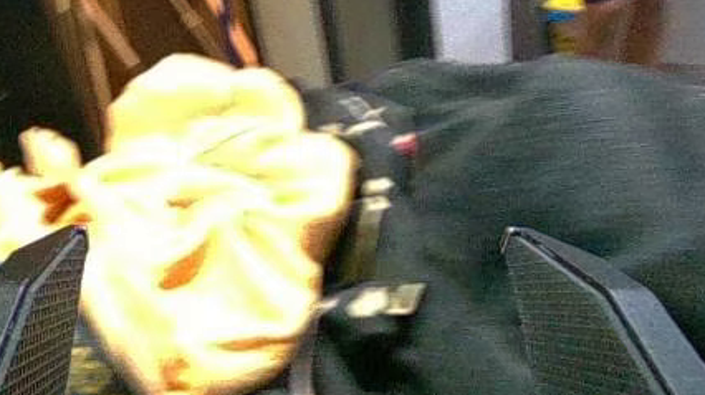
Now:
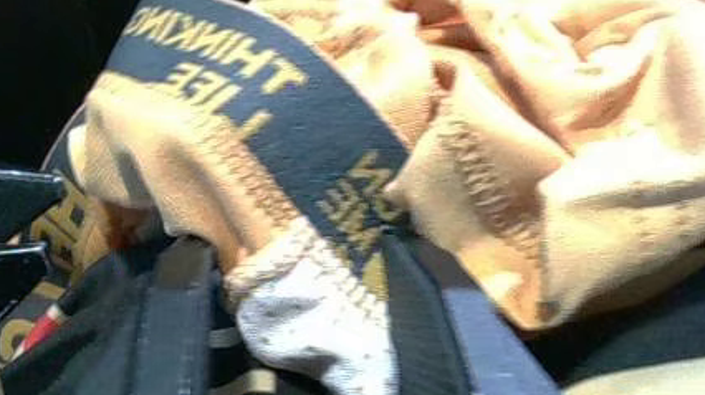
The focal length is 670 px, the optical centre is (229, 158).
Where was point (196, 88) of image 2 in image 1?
moved
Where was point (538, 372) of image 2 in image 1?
on the gripper
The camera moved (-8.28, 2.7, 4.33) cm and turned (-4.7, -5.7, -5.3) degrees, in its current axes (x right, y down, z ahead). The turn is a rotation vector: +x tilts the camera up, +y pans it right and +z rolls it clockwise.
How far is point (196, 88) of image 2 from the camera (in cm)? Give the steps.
Same point in image 1: it moved, so can't triangulate
Depth ≈ 11.2 cm
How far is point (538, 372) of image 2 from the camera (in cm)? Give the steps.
Same point in image 1: it moves with the camera, so can't triangulate
Depth ≈ 7.2 cm
